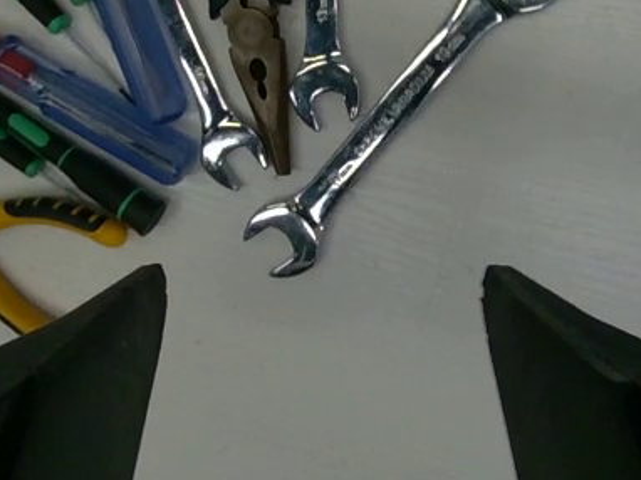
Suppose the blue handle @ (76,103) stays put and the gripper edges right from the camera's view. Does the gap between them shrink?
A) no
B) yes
A
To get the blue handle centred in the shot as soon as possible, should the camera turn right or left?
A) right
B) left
B
